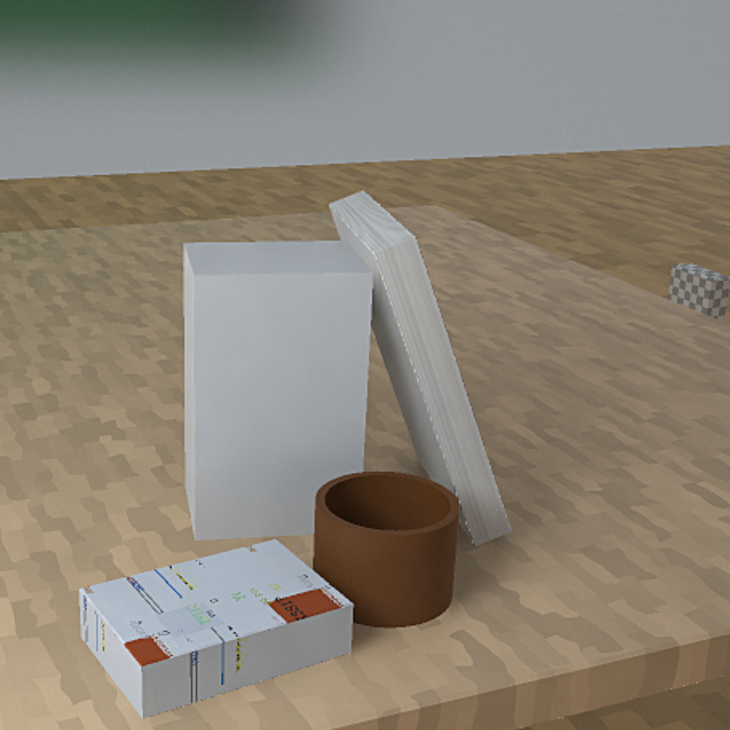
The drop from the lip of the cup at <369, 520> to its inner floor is 1.9 inches.
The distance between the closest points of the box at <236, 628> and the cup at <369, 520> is 0.4 inches.
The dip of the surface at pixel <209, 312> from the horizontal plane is 90°.
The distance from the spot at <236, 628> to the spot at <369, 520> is 5.5 inches.
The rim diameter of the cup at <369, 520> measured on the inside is 2.6 inches.
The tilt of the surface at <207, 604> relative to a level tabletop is 0°.
